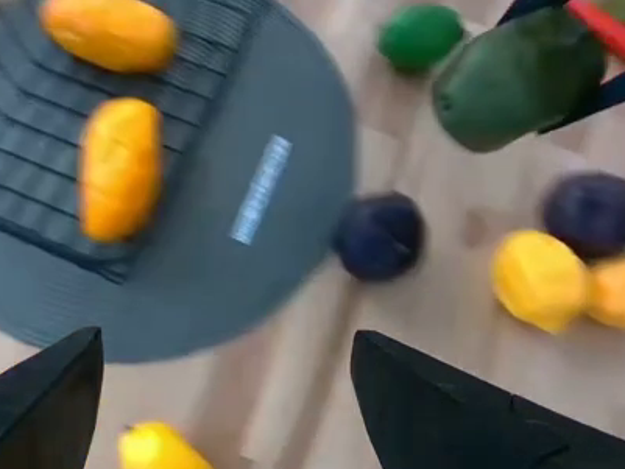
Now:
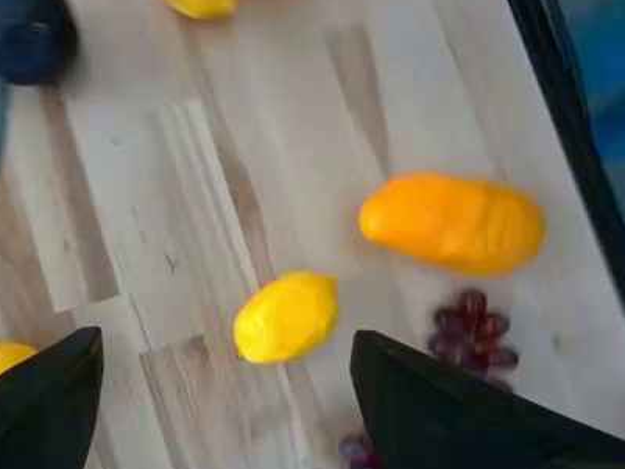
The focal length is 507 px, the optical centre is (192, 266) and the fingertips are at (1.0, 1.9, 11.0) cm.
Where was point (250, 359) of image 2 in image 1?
out of view
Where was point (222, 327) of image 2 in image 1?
out of view
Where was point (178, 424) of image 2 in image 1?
out of view
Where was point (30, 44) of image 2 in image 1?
[383, 252]
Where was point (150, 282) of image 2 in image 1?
out of view
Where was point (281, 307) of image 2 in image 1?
out of view
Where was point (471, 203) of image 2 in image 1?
out of view
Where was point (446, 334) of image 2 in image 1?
out of view
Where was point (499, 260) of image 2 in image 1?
out of view
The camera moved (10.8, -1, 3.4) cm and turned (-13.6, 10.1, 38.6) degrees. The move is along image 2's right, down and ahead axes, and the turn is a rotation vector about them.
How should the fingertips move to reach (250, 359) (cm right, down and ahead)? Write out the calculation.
In image 1: out of view, so can't triangulate
Estimated depth ~ 29.7 cm
Right of the camera = (x - centre x) * depth / focal length = (250 - 192) * 29.7 / 507 = 3.4 cm
Down from the camera = (y - centre y) * depth / focal length = (359 - 266) * 29.7 / 507 = 5.4 cm
Offset = (right, down, depth) - fingertips = (3.4, 5.4, 29.7) - (1.0, 1.9, 11.0) = (2.4, 3.5, 18.7) cm
Is that point where the fingertips would close? no
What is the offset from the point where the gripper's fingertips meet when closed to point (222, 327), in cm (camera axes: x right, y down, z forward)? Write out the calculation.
In image 1: out of view, so can't triangulate
Estimated depth ~ 32.8 cm
Right of the camera = (x - centre x) * depth / focal length = (222 - 192) * 32.8 / 507 = 1.9 cm
Down from the camera = (y - centre y) * depth / focal length = (327 - 266) * 32.8 / 507 = 3.9 cm
Offset = (right, down, depth) - fingertips = (1.9, 3.9, 32.8) - (1.0, 1.9, 11.0) = (0.9, 2.0, 21.8) cm
Is that point where the fingertips would close? no
